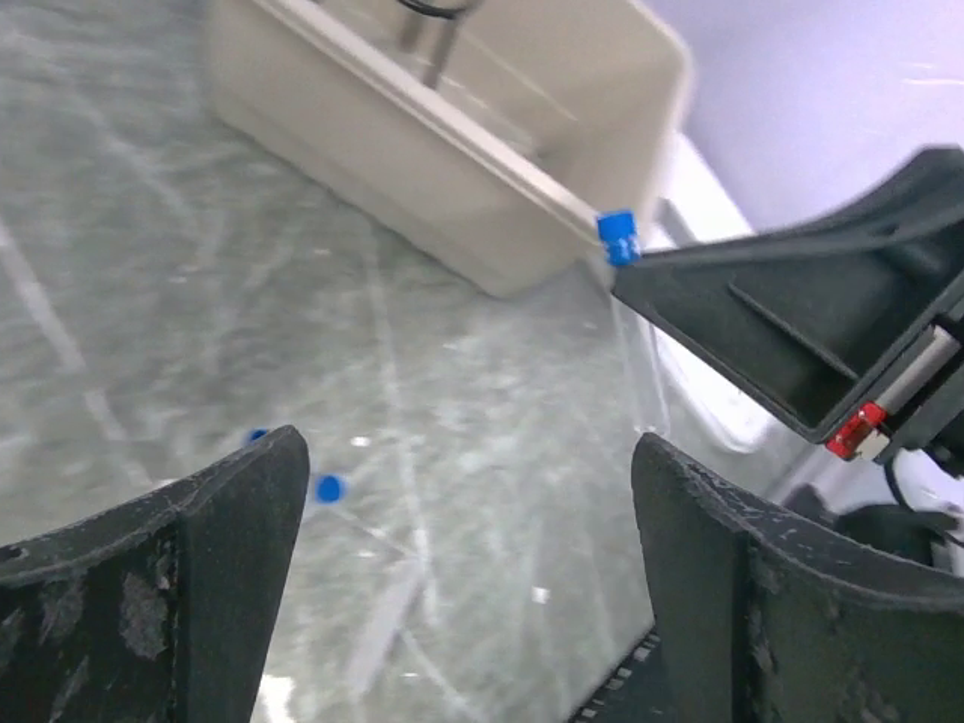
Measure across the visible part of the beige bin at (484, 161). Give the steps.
Actual size ≈ 26.0 cm
Edge pixels: (268, 148), (666, 148)
Size in the image = 666 - 268 = 398 px
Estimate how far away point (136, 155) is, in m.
0.394
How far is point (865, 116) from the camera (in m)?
0.614
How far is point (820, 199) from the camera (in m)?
0.674
